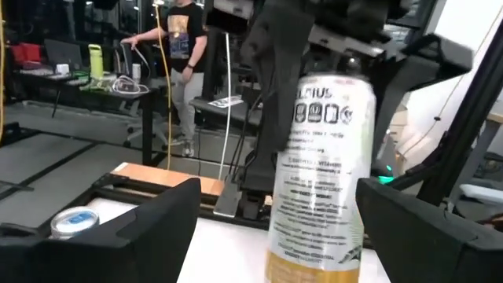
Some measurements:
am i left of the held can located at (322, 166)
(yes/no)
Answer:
Yes.
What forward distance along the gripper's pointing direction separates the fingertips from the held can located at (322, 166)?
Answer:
1.2 in.
